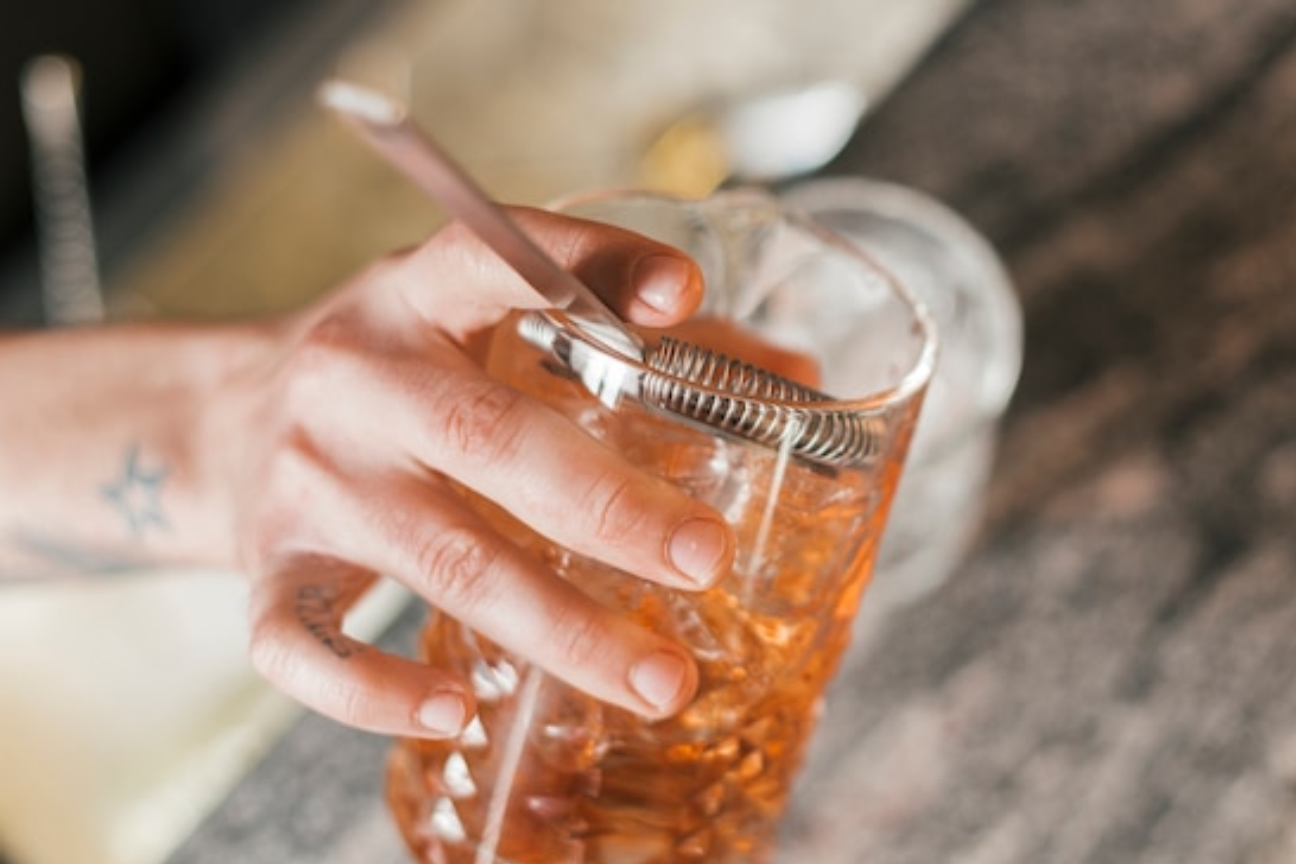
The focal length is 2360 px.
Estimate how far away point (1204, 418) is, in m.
0.65
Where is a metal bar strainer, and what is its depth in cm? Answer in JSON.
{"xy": [601, 328], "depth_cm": 43.4}
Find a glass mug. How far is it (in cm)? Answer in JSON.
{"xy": [751, 639], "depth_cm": 46.0}
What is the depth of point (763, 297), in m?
0.50
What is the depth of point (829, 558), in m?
0.46
